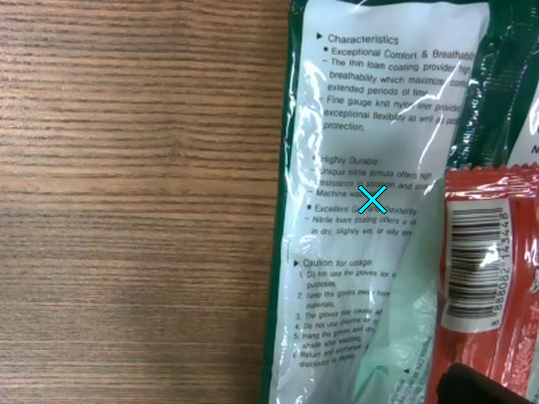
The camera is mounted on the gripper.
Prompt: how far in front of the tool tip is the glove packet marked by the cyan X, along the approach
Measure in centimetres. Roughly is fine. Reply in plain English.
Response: Along the tool axis, the glove packet marked by the cyan X sits beyond the tool tip by 6cm.

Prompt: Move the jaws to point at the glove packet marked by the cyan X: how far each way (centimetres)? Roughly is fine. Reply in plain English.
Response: Centering the claw on the glove packet marked by the cyan X means moving it 5cm to the right and 2cm up.

